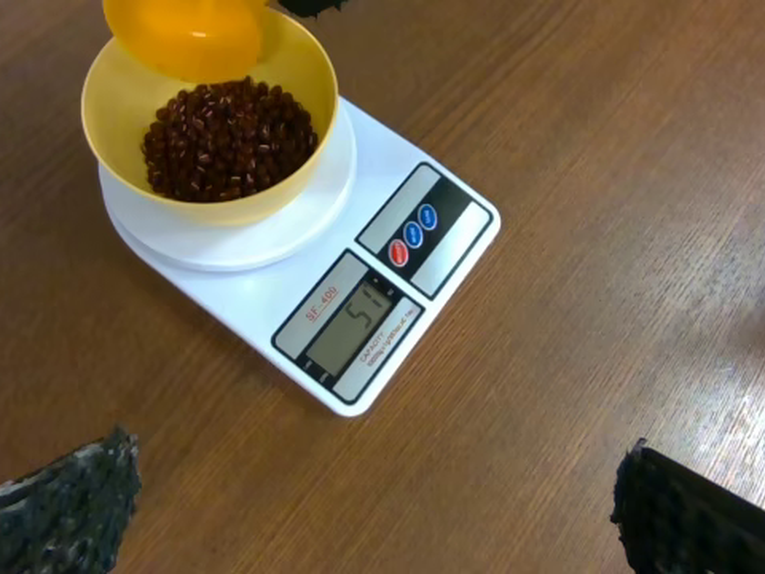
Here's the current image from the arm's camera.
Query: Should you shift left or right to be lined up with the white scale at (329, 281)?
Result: left
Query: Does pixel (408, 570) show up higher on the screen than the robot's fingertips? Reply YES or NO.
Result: NO
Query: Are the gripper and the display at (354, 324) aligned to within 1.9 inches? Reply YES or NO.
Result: NO
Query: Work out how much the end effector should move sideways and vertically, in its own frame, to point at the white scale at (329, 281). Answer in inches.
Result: left: 1.2 inches, down: 2.0 inches
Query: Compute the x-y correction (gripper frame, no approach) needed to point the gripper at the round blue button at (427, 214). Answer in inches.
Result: right: 1.0 inches, down: 0.9 inches
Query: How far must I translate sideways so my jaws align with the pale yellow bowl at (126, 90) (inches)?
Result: left: 5.2 inches
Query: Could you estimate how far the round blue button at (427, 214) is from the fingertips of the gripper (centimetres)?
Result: about 22.5 centimetres
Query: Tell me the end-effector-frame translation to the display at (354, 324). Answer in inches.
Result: left: 0.6 inches, down: 2.7 inches, forward: 6.9 inches
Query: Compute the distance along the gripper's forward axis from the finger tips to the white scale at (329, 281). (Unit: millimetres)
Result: about 187 millimetres
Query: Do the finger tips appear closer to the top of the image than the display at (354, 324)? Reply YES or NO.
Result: NO
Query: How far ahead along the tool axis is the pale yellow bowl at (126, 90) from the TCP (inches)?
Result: about 8.3 inches
